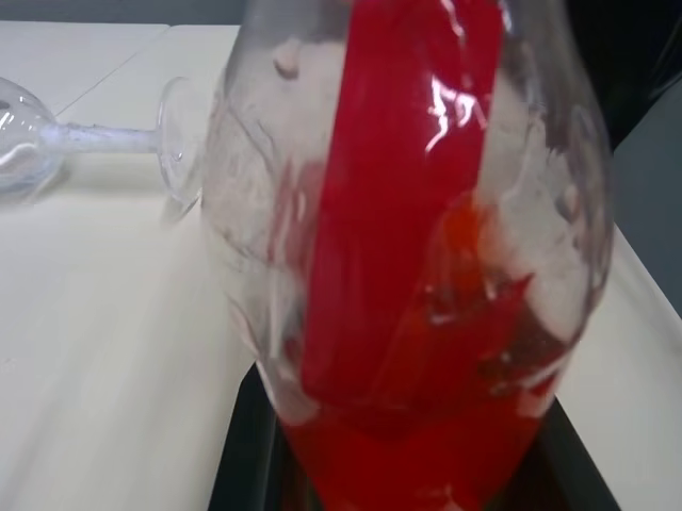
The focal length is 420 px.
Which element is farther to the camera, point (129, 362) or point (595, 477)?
point (129, 362)

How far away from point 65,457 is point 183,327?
0.202ft

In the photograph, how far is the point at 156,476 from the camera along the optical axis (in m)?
0.139

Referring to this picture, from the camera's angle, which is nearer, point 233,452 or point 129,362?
point 233,452

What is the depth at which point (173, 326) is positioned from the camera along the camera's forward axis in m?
0.183

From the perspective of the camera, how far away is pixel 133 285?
0.658 ft

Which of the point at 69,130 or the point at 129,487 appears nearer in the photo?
the point at 129,487

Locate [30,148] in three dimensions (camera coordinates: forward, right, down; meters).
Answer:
(0.221, -0.165, -0.058)

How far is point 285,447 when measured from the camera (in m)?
0.062

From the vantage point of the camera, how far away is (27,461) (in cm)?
14.2

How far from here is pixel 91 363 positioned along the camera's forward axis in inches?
6.68

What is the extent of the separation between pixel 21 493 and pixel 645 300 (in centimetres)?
25.8

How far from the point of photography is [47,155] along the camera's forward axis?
22.5 cm

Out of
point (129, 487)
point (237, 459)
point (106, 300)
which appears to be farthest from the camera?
point (106, 300)

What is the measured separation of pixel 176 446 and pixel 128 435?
18 millimetres

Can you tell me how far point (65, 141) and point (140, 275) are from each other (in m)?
0.082

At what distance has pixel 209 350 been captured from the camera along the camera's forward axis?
0.174 m

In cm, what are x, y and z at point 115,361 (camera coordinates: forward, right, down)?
(17.0, -9.2, 4.3)

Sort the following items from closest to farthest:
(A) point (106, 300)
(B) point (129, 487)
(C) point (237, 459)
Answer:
(C) point (237, 459)
(B) point (129, 487)
(A) point (106, 300)

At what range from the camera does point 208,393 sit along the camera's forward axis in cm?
16.0

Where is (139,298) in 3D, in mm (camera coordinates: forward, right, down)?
(194, -94, 19)

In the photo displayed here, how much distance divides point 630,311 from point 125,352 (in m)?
0.222

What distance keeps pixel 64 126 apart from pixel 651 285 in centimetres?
30.6
